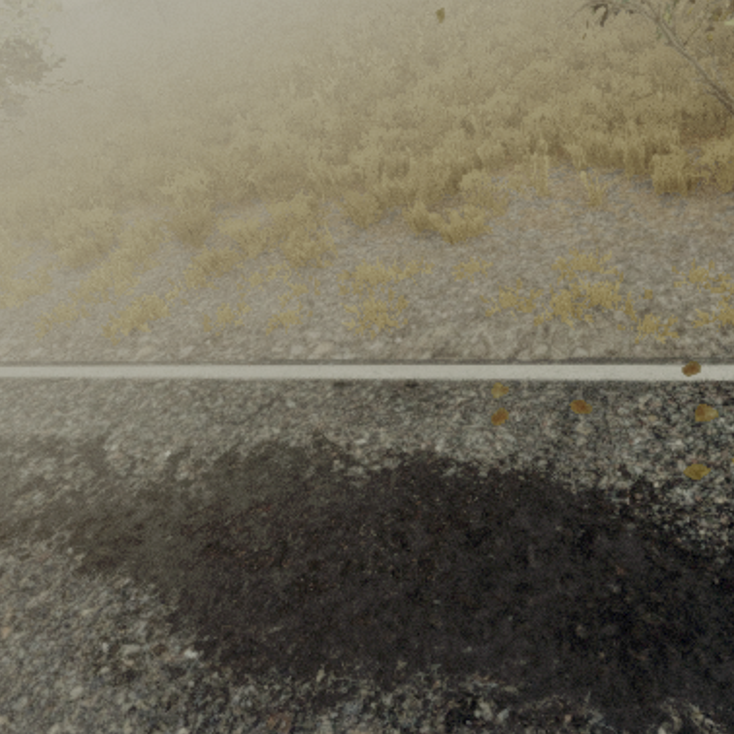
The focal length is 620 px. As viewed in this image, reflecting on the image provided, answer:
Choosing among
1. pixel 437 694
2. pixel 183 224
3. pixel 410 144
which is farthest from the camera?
pixel 410 144

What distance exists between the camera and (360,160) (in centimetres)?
765

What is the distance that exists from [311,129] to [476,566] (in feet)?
27.7

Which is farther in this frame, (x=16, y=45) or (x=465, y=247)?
(x=16, y=45)

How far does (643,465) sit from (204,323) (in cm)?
435

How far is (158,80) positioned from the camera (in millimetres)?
15025

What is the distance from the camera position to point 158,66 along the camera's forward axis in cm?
1623

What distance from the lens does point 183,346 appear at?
6.36 m

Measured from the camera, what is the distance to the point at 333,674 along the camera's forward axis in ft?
10.8

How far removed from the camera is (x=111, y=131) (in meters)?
12.7

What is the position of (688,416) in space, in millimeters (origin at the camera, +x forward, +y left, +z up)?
(3668, -1978, -299)

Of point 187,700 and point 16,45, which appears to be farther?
point 16,45

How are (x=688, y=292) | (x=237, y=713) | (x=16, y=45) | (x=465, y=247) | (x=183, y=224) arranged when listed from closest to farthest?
(x=237, y=713), (x=688, y=292), (x=465, y=247), (x=183, y=224), (x=16, y=45)

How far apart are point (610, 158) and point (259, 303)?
4.14 metres

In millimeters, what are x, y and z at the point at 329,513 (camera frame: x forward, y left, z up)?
(4045, 203, -867)

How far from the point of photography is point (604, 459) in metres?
3.65

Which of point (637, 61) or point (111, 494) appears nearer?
point (111, 494)

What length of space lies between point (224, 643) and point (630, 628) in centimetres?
208

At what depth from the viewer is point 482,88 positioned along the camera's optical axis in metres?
9.01

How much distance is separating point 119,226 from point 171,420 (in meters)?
5.19

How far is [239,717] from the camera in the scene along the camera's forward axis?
3.32 meters

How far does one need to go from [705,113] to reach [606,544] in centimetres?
584

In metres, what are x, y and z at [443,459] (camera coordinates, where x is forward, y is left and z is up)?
(4.06, -0.51, -0.56)
